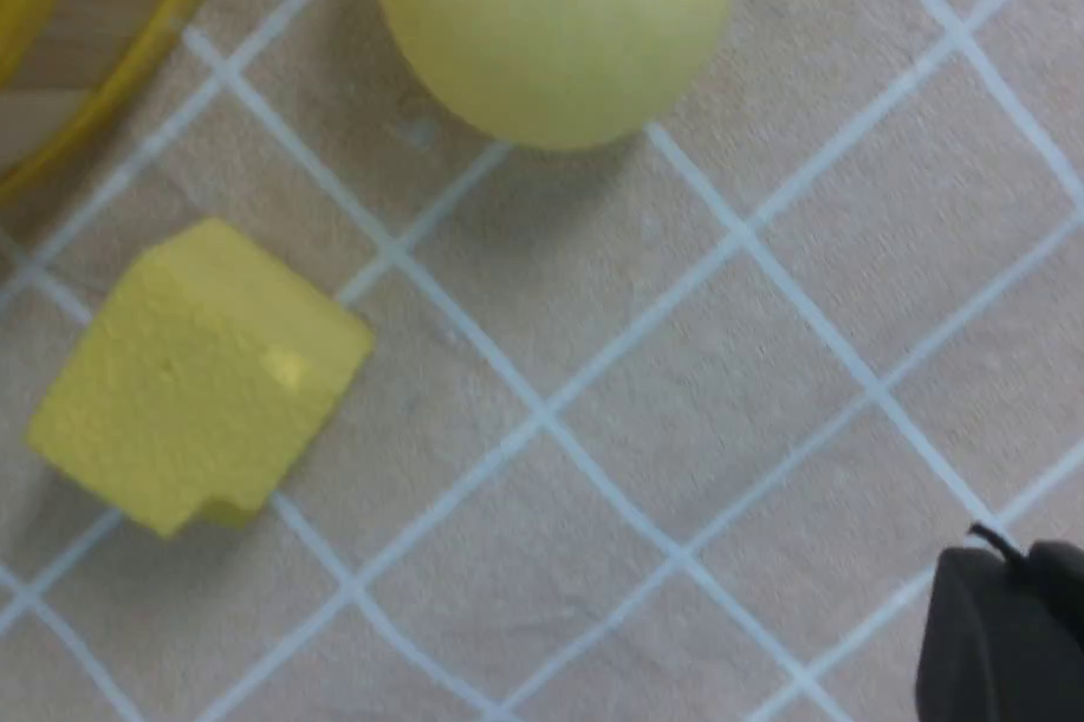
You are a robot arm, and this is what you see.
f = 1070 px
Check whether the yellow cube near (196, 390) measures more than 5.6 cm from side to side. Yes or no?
No
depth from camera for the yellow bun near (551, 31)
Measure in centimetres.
~15.5 cm
